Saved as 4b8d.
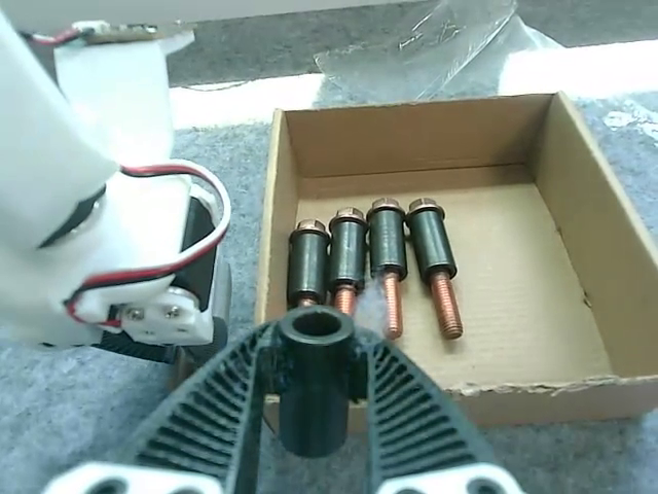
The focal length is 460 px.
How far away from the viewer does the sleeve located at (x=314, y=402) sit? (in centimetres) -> 11.6 cm
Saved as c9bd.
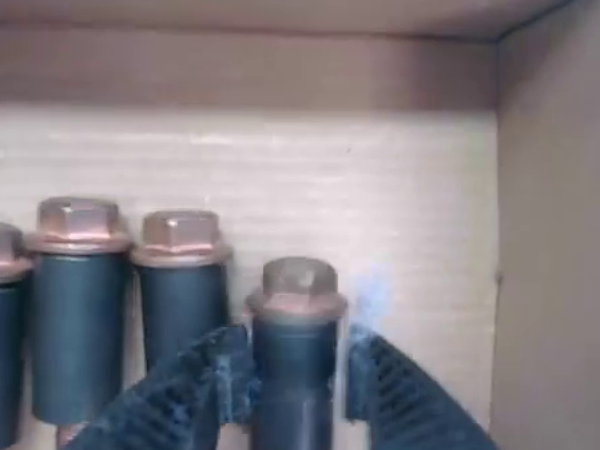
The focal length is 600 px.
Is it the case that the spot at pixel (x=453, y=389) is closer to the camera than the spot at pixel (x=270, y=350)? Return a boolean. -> False
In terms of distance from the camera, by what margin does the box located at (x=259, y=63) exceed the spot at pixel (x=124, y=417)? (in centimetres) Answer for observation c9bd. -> 3.7 cm
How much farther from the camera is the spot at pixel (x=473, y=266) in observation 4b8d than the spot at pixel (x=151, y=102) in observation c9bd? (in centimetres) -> 10.3 cm
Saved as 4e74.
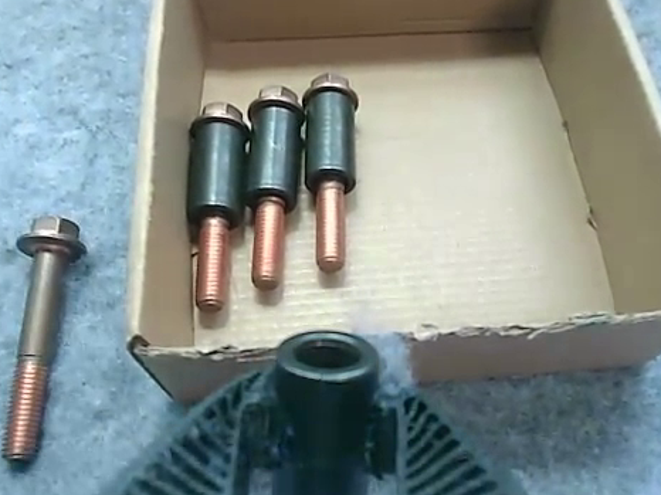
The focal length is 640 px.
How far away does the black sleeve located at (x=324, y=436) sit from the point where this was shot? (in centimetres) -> 11.0 cm
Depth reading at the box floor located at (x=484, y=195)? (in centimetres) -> 23.3 cm
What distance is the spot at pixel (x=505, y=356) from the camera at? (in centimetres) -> 17.8 cm
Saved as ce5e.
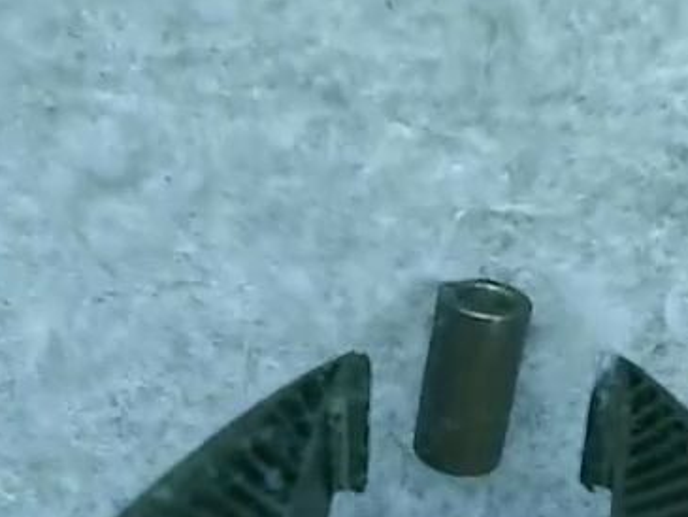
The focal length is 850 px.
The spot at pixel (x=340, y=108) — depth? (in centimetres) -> 16.0 cm
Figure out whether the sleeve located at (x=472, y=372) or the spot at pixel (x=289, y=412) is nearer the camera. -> The spot at pixel (x=289, y=412)
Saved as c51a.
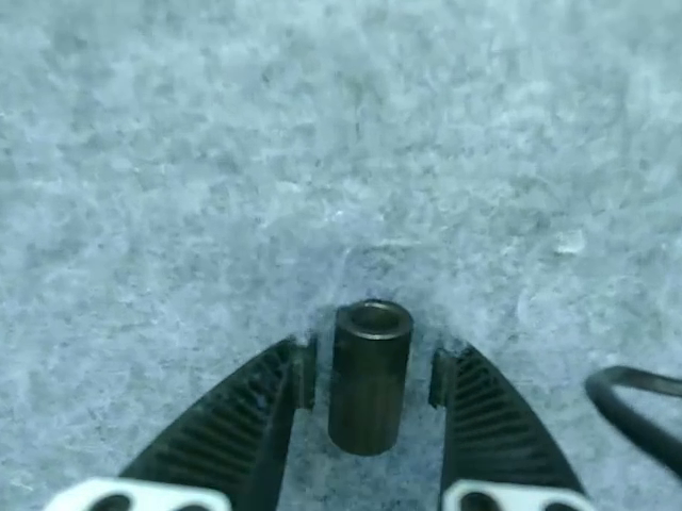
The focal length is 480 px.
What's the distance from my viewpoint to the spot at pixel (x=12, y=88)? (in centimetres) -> 10.2 cm
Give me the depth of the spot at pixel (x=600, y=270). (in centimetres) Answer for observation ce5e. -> 15.9 cm
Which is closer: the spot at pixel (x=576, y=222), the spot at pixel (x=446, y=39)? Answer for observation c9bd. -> The spot at pixel (x=576, y=222)
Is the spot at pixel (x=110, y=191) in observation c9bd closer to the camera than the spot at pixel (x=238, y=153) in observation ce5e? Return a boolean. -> True
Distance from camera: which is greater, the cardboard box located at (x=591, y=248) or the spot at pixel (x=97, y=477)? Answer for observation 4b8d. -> The cardboard box located at (x=591, y=248)
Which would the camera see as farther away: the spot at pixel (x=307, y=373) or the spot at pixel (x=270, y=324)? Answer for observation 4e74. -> The spot at pixel (x=270, y=324)
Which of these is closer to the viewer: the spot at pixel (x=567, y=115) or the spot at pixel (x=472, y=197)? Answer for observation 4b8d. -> The spot at pixel (x=567, y=115)
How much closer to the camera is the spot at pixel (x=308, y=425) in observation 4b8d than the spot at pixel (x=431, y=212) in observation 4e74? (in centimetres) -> 11.0 cm
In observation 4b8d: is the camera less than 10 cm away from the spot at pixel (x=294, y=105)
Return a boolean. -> False
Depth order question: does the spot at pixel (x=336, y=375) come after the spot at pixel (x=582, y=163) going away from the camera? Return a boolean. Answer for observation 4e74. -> False
